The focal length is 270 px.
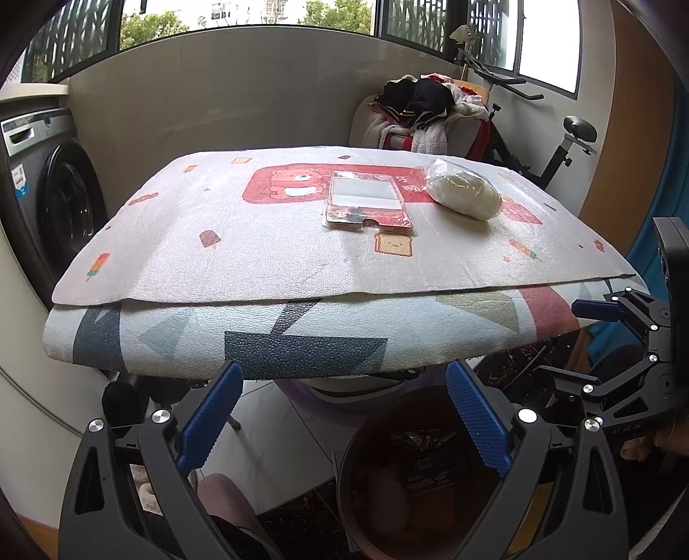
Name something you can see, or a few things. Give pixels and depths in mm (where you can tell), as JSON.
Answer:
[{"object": "washing machine", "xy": [47, 206]}, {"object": "dark brown trash bin", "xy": [387, 486], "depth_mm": 335}, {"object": "exercise bike", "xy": [553, 169], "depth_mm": 959}, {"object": "mat-covered table", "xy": [259, 267], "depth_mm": 234}, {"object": "red-edged clear plastic package", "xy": [366, 206]}]

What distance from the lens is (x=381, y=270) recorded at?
239mm

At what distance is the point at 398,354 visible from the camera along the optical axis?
184mm

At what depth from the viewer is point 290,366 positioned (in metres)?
0.17

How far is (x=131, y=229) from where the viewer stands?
0.28 meters

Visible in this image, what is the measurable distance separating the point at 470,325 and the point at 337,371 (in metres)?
0.12

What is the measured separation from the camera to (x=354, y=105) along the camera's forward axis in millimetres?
1167

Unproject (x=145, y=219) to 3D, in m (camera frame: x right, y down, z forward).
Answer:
(-0.288, -0.098, 0.300)

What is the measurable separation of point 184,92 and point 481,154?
141.4 cm

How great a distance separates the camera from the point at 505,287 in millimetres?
233

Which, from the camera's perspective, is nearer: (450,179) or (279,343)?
(279,343)

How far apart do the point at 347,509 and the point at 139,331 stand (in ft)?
0.87

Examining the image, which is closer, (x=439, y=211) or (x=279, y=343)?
(x=279, y=343)

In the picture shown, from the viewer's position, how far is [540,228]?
34.7cm

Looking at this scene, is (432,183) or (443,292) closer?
(443,292)

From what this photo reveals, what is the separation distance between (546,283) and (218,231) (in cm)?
38.5

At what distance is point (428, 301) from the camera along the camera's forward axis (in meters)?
0.21

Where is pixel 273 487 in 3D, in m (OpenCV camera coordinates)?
(-0.155, 0.452, 0.456)
